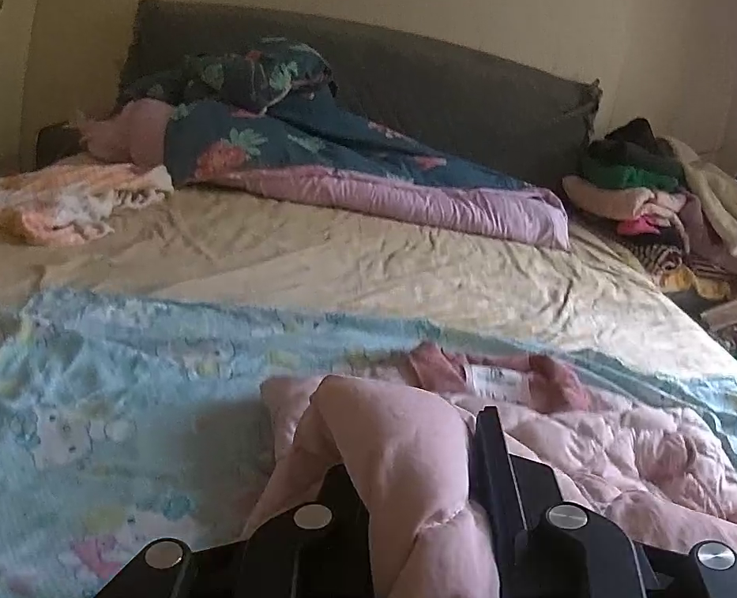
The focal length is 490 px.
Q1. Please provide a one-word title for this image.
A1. Laundry

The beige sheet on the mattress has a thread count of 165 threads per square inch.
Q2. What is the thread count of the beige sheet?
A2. 165 threads per square inch

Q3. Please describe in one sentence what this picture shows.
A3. A black gripper holds part of a pink quilted garment over a bed, with folded bedding along the headboard and a pile of clothes to the right.

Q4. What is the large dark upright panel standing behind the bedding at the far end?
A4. A headboard

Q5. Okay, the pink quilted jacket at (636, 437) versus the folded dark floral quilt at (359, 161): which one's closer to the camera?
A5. pink quilted jacket

